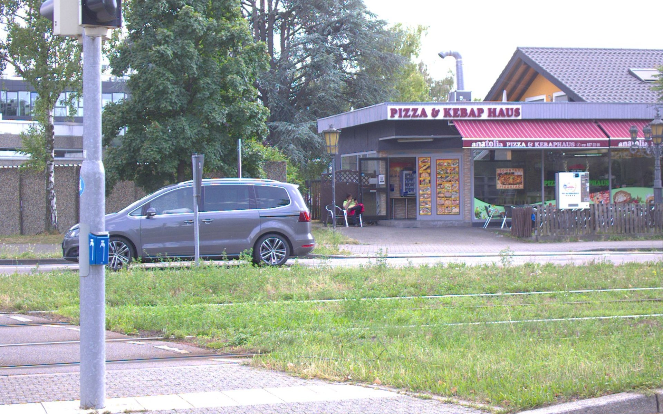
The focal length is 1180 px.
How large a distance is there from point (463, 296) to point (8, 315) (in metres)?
6.01

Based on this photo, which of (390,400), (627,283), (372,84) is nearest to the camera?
(390,400)

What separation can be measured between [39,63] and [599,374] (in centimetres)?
2825

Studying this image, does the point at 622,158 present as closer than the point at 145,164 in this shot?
No

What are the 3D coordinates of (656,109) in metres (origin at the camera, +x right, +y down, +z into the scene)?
(10.47, -2.95, 37.83)

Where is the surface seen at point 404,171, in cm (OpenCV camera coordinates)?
(259, -107, 4104)

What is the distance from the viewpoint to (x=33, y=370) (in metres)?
9.56

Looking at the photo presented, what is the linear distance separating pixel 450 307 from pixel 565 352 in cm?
456

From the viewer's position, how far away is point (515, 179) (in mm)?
38306

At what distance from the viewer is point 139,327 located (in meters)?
12.3

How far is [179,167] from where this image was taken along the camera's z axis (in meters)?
32.4

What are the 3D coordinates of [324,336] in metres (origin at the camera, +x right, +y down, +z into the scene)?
(-0.04, 1.24, 11.02)

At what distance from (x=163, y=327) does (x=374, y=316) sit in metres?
2.40

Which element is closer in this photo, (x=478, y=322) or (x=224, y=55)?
(x=478, y=322)

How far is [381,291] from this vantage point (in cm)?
1627

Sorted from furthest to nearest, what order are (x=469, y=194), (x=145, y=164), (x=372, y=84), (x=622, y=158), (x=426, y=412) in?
1. (x=372, y=84)
2. (x=622, y=158)
3. (x=469, y=194)
4. (x=145, y=164)
5. (x=426, y=412)

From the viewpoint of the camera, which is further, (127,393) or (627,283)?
(627,283)

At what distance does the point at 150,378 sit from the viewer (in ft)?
29.5

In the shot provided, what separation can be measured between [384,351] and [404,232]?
26.6 meters

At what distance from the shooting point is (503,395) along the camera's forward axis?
25.7ft

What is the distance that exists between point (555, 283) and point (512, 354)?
750cm

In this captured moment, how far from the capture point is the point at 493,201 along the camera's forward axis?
38.2m

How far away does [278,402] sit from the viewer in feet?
25.7
